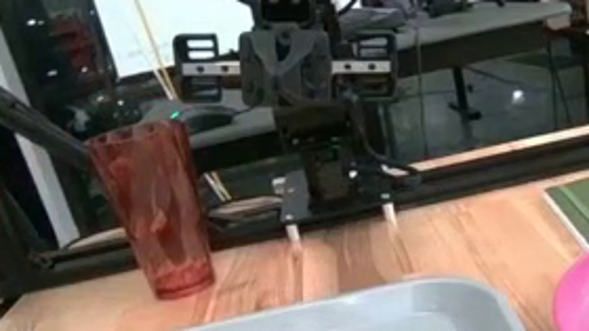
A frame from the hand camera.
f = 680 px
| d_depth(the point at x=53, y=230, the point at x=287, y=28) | 2769 mm |
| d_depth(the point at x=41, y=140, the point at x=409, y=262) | 138 mm |
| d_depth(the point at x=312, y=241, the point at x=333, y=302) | 217 mm |
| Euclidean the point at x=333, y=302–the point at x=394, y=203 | 270 mm |
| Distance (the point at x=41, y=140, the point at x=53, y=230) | 2745 mm |
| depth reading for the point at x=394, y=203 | 757 mm |
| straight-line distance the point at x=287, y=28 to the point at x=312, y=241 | 245 mm |
